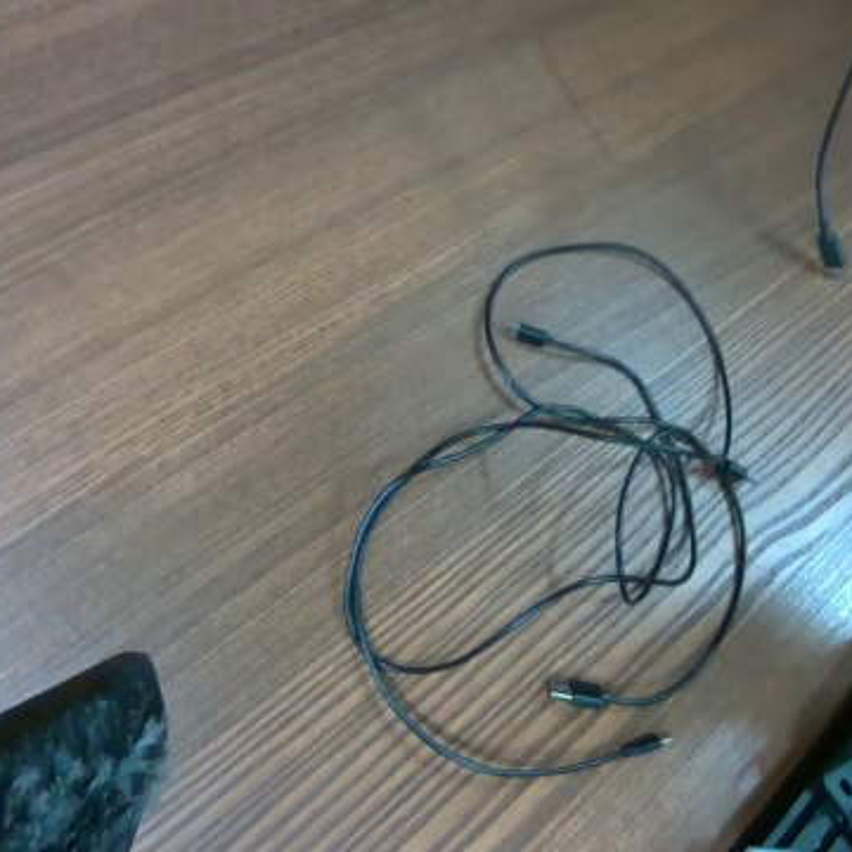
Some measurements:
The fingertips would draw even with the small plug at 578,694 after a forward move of 0.232 m.
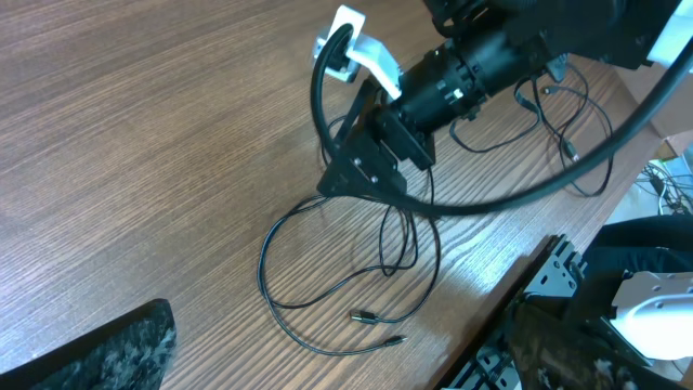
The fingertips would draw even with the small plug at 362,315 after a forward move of 0.233 m.
